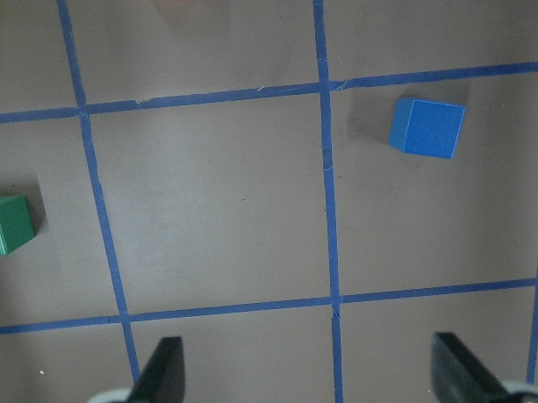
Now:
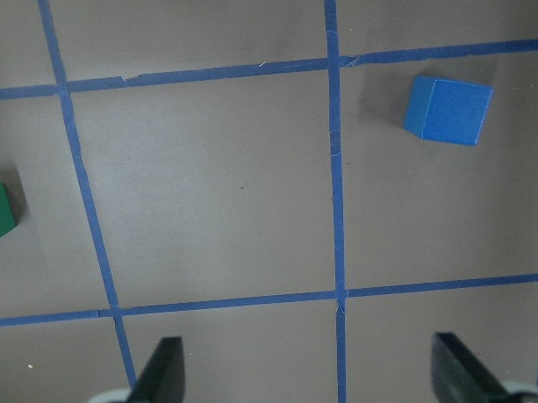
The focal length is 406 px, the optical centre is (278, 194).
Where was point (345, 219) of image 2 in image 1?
[338, 229]
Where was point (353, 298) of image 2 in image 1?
[347, 304]
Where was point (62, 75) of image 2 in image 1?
[82, 99]
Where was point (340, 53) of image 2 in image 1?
[330, 79]
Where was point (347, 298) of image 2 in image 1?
[341, 304]
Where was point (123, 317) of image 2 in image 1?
[131, 323]
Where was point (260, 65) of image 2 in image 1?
[259, 89]
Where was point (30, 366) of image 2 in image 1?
[41, 372]
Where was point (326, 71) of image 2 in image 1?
[317, 94]
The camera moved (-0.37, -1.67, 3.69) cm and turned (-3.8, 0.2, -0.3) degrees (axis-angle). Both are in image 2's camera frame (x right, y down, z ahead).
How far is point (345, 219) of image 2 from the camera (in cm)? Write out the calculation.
Match in image 1: (338, 229)
Lens distortion: small
With the camera's turn undone = (338, 229) rotated by (3.8, -0.2, 0.3) degrees = (336, 202)
Disparity in y = 202 - 219 = -17 px
Pixels from centre = 202 - 194 = 8 px
Depth = (focal length × move down - pixels from centre × move ahead) / disparity = (406 × (-1.67) - 8 × 3.69) / (-17) = (-678.02 - 29.52) / (-17) = -707.54 / (-17) = 41.6 cm
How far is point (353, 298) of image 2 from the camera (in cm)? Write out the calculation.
Match in image 1: (347, 304)
Lens distortion: small
With the camera's turn undone = (347, 304) rotated by (3.8, -0.2, 0.3) degrees = (344, 276)
Disparity in y = 276 - 298 = -22 px
Pixels from centre = 276 - 194 = 82 px
Depth = (focal length × move down - pixels from centre × move ahead) / disparity = (406 × (-1.67) - 82 × 3.69) / (-22) = (-678.02 - 302.58) / (-22) = -980.6 / (-22) = 44.6 cm
